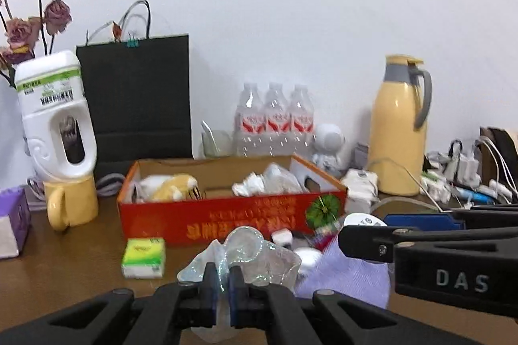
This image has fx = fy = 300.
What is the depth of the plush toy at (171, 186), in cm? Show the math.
Physical span ≈ 6.5 cm
Edge pixels: (158, 187), (196, 186)
Span in pixels = √((196 - 158)² + (187 - 186)²) = 38 px
Depth = focal length · physical span / span in pixels = 300 · 6.5 / 38 = 51.3 cm
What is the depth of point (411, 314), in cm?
25.6
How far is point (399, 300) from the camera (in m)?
0.278
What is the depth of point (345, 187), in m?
0.419
